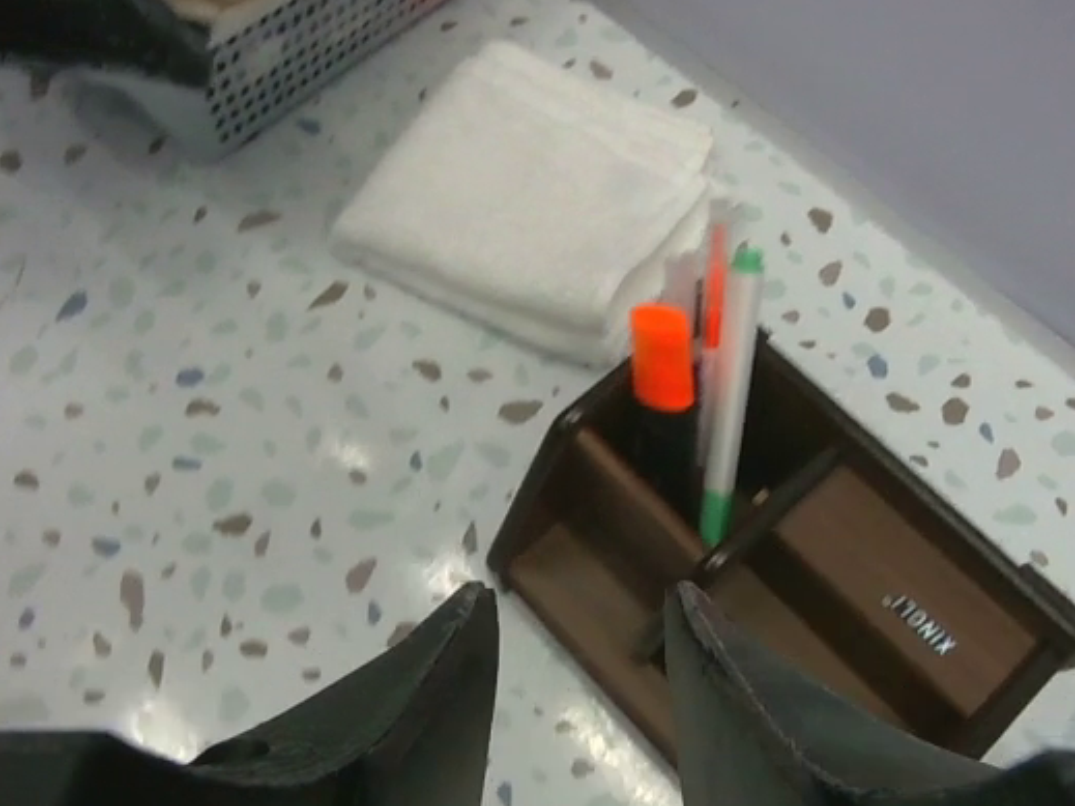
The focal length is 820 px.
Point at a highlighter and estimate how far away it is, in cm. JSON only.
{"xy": [663, 342], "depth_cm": 28.5}
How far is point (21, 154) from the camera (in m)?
0.511
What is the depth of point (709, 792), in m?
0.100
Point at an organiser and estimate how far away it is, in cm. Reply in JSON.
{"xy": [848, 566], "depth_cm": 29.3}
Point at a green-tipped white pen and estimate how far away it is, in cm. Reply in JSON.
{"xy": [746, 266], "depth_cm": 28.5}
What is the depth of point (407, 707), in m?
0.088
